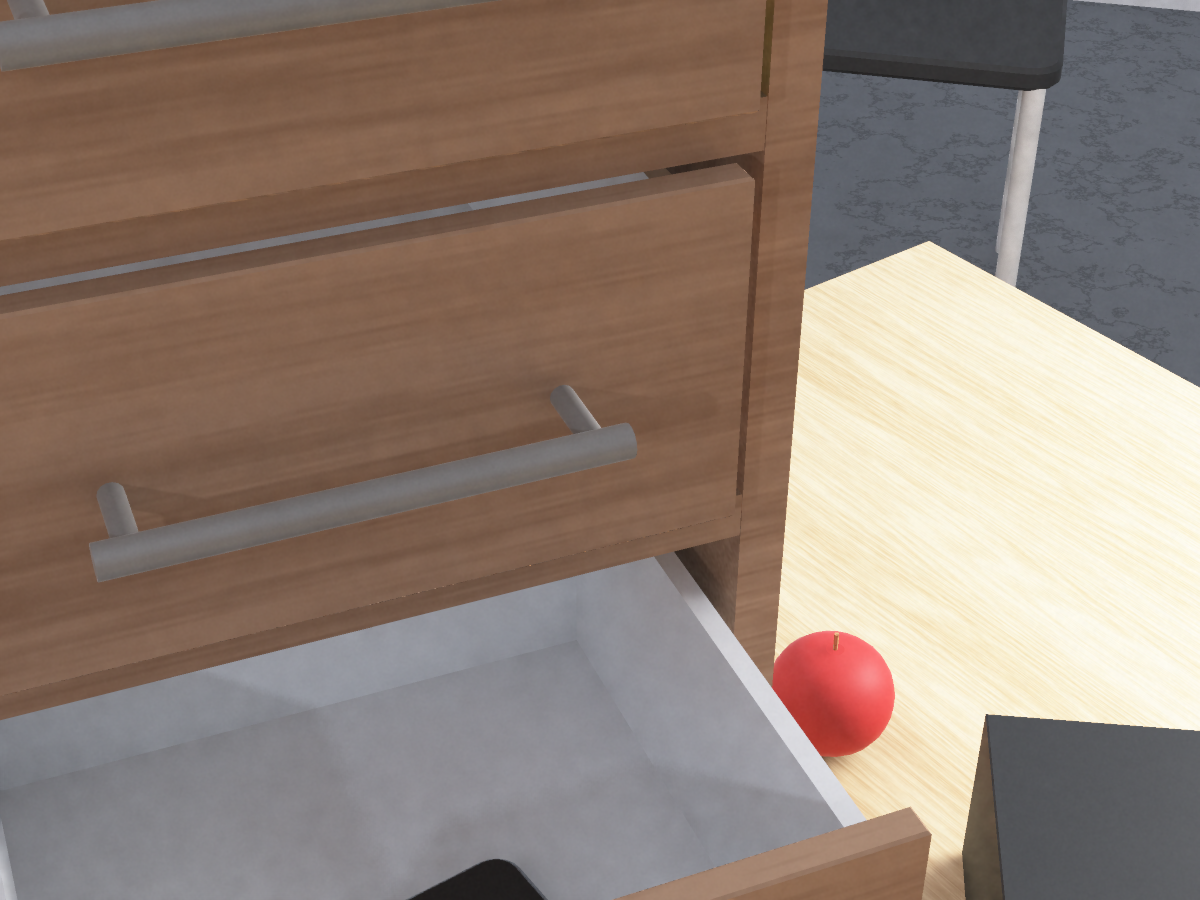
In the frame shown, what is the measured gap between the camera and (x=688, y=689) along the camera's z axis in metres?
0.68

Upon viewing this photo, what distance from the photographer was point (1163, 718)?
1006mm

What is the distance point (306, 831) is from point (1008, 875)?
29.8cm

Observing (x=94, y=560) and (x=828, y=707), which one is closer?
(x=94, y=560)

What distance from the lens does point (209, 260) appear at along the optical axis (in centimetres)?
51.2

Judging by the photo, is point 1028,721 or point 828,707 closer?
point 1028,721

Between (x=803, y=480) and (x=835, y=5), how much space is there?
4.552 ft

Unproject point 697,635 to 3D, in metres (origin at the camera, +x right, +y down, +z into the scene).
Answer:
(0.034, 0.066, 0.658)

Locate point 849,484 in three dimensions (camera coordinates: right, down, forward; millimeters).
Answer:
(158, 22, 1181)

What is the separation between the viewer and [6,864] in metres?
0.64

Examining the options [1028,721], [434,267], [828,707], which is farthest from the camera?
[828,707]

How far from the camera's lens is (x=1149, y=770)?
0.84 m

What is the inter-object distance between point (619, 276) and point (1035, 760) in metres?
0.40

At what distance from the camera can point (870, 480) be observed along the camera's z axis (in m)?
1.19

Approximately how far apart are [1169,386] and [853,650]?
43.9cm

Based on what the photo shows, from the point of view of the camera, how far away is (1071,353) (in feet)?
4.31

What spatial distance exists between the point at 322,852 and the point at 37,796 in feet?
0.38

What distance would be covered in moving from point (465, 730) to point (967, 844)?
29.0 cm

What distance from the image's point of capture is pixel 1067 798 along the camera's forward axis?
2.709 ft

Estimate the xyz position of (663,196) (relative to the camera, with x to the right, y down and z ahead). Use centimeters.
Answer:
(1.9, -7.5, 54.7)

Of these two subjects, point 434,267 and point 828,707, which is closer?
point 434,267

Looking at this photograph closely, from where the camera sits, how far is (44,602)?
540 mm

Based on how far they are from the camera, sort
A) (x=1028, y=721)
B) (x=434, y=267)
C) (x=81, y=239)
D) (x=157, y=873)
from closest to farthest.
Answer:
(x=81, y=239), (x=434, y=267), (x=157, y=873), (x=1028, y=721)
